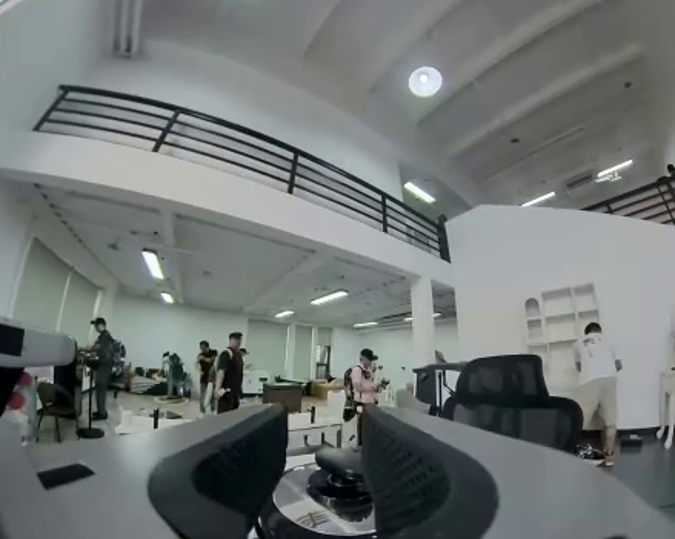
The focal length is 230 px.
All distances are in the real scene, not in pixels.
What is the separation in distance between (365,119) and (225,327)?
6609 mm

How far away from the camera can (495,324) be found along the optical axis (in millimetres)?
3460

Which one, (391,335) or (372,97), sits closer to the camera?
(372,97)

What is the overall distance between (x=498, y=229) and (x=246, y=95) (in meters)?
5.138

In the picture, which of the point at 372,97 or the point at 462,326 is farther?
the point at 372,97

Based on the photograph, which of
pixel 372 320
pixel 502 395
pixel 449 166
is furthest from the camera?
pixel 372 320

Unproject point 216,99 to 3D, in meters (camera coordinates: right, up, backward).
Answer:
(-1.943, 2.842, -3.115)

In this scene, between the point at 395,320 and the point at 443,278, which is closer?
the point at 443,278

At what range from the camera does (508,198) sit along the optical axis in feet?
19.064

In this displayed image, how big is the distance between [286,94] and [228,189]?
112.34 inches

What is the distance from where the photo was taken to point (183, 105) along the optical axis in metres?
2.767

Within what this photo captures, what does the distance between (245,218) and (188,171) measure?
871mm

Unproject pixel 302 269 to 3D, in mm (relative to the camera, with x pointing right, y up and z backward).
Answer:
(-631, 3, -4124)

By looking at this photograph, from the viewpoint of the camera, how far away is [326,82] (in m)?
4.244

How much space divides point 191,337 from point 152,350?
1.194 meters

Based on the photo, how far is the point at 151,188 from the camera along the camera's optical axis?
201.2cm

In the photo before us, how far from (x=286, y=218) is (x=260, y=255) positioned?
1.234 metres

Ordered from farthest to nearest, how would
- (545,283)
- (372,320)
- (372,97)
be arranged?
(372,320)
(372,97)
(545,283)

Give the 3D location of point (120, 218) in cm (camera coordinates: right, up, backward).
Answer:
(-315.0, 81.3, -262.3)

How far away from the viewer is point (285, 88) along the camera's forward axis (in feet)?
12.598

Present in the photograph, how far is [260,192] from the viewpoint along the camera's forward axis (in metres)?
2.704

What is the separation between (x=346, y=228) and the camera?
329.7 centimetres

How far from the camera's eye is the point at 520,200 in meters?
5.586
